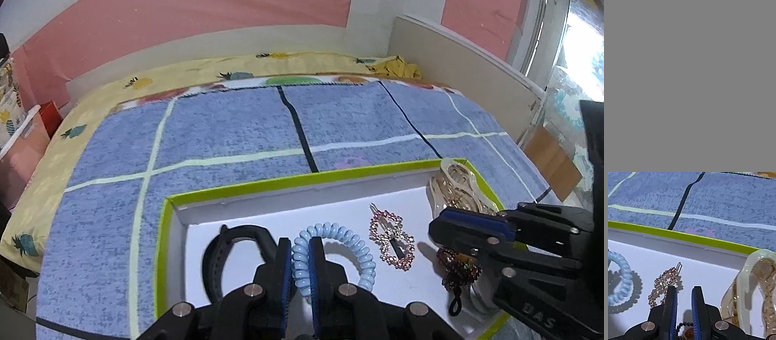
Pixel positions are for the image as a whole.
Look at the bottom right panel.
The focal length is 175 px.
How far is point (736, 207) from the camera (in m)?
0.234
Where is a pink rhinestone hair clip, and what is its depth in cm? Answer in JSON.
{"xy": [662, 282], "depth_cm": 16.3}
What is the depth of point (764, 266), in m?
0.134
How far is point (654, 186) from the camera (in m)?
0.298
